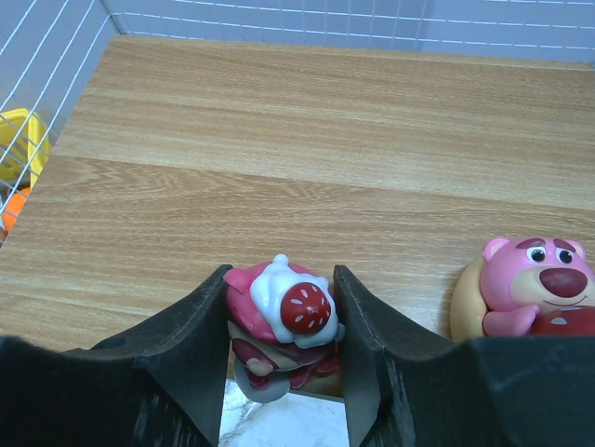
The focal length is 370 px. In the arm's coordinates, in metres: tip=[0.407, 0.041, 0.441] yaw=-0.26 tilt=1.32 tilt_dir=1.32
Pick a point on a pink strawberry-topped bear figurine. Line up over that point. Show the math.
Pink strawberry-topped bear figurine: at (285, 330)
Where the gripper would land: (285, 273)
Offset right in the image ≈ 0.005 m
Offset up in the image ≈ -0.029 m
Image right, in the arm's axes = (cos(yaw), sin(yaw)) = (cos(-0.26), sin(-0.26)) = (0.966, -0.257)
Image up, in the arm's axes = (-sin(yaw), cos(yaw)) = (0.257, 0.966)
Move = offset right * image right + offset up * image up = 0.005 * (0.966, -0.257) + (-0.029) * (0.257, 0.966) = (-0.003, -0.029) m
Goal = tip + move = (0.407, 0.041) + (-0.003, -0.029) = (0.404, 0.012) m
Distance to move = sqrt((-0.003)^2 + (-0.029)^2) = 0.029 m
Lined up before the move (within 0.02 m)? 0.029 >= 0.02, so no
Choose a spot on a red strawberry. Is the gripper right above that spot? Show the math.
Red strawberry: at (304, 304)
Where the gripper would land: (285, 273)
Offset right in the image ≈ 0.010 m
Offset up in the image ≈ -0.022 m
Image right, in the arm's axes = (cos(yaw), sin(yaw)) = (cos(-0.26), sin(-0.26)) = (0.966, -0.257)
Image up, in the arm's axes = (-sin(yaw), cos(yaw)) = (0.257, 0.966)
Move = offset right * image right + offset up * image up = 0.010 * (0.966, -0.257) + (-0.022) * (0.257, 0.966) = (0.004, -0.024) m
Goal = tip + move = (0.407, 0.041) + (0.004, -0.024) = (0.411, 0.017) m
Distance to move = sqrt(0.004^2 + (-0.024)^2) = 0.024 m
Lined up (within 0.02 m)? 0.024 >= 0.02, so no
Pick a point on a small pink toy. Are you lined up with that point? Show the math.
Small pink toy: at (535, 281)
Where the gripper would land: (285, 273)
Offset right in the image ≈ 0.084 m
Offset up in the image ≈ -0.014 m
Image right, in the arm's axes = (cos(yaw), sin(yaw)) = (cos(-0.26), sin(-0.26)) = (0.966, -0.257)
Image up, in the arm's axes = (-sin(yaw), cos(yaw)) = (0.257, 0.966)
Move = offset right * image right + offset up * image up = 0.084 * (0.966, -0.257) + (-0.014) * (0.257, 0.966) = (0.078, -0.035) m
Goal = tip + move = (0.407, 0.041) + (0.078, -0.035) = (0.485, 0.006) m
Distance to move = sqrt(0.078^2 + (-0.035)^2) = 0.085 m
Lined up (within 0.02 m)? 0.085 >= 0.02, so no
